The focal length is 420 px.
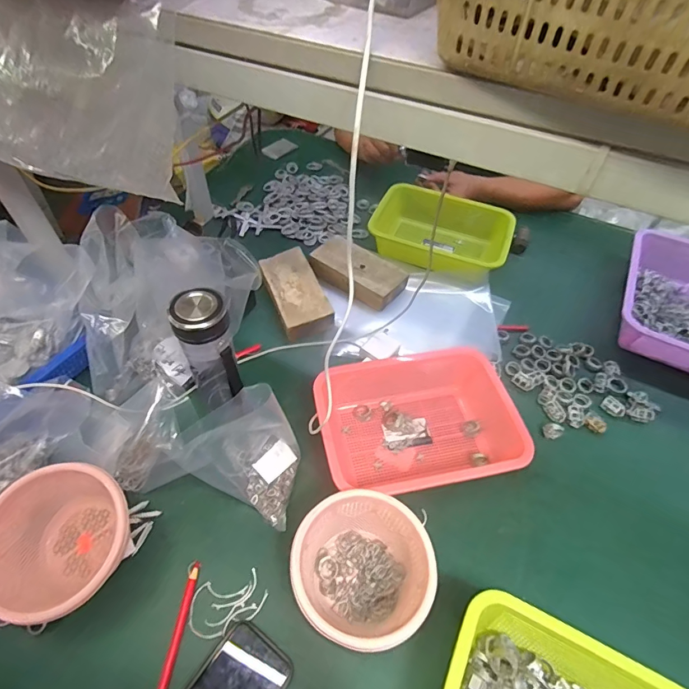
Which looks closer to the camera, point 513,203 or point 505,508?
point 505,508

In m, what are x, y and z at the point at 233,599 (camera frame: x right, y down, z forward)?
(-0.128, 0.293, 0.480)

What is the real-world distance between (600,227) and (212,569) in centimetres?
103.5

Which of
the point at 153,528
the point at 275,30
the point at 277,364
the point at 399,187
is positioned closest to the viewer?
the point at 275,30

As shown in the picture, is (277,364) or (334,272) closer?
(277,364)

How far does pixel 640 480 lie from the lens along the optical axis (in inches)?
24.38

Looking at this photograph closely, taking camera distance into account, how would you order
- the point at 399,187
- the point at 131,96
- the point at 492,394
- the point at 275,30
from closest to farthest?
the point at 275,30
the point at 131,96
the point at 492,394
the point at 399,187

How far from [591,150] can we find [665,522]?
0.558m

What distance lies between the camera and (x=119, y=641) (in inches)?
17.61

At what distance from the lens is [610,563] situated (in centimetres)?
55.5

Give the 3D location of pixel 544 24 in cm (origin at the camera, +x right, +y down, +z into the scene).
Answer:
(10.1, -16.2, 21.8)

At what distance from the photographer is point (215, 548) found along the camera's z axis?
0.519 m

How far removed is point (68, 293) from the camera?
566mm

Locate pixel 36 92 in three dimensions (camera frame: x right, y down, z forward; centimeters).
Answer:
(-27.2, -22.2, 36.4)

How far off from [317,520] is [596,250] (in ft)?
2.832

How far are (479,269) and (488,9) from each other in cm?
58.8

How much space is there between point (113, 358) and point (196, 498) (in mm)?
228

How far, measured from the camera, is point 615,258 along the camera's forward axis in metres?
0.953

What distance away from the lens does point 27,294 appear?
0.607 meters

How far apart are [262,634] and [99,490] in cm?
26.8

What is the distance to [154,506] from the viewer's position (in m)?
0.540

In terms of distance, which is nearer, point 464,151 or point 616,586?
point 464,151

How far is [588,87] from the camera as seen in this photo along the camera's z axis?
22.9 centimetres
